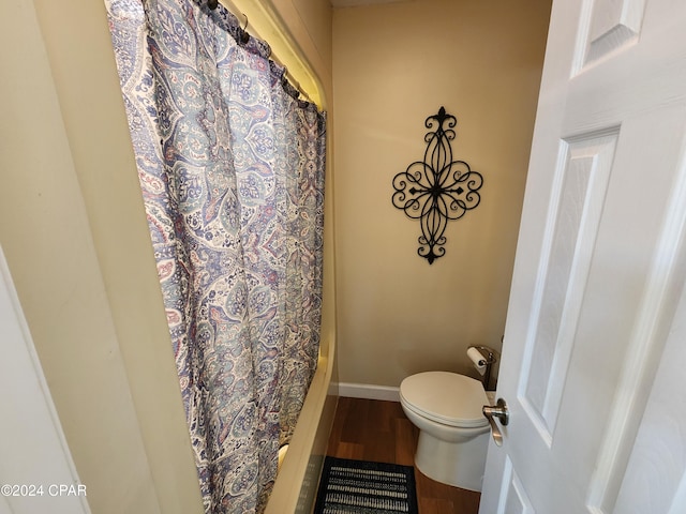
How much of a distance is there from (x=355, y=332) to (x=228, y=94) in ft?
5.23

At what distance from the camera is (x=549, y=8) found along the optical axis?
4.63 ft

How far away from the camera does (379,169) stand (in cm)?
171

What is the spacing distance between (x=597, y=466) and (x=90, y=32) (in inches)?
36.4

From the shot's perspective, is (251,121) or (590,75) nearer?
(590,75)

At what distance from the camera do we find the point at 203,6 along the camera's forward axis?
620mm

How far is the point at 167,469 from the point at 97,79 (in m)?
0.57

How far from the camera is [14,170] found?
26 centimetres

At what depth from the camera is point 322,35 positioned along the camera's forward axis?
4.57 ft

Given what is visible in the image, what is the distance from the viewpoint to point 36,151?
278 millimetres

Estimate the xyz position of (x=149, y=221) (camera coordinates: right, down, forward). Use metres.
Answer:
(-0.33, -0.06, 0.48)

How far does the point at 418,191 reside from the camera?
169 cm

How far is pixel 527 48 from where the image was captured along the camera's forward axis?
145cm

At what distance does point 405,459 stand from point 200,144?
6.03 ft

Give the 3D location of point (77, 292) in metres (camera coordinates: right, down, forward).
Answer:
(-0.30, 0.04, 0.32)

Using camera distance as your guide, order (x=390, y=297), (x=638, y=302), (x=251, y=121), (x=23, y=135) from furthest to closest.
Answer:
(x=390, y=297) > (x=251, y=121) > (x=638, y=302) > (x=23, y=135)

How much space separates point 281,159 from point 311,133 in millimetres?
419

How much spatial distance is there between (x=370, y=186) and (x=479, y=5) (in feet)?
3.42

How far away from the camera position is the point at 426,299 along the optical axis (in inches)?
71.9

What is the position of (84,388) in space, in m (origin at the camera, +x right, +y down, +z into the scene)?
(-0.30, 0.15, 0.32)

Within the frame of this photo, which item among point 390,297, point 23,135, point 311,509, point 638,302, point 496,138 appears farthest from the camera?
point 390,297

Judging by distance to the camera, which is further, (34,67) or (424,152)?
(424,152)

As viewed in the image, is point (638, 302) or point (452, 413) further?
point (452, 413)
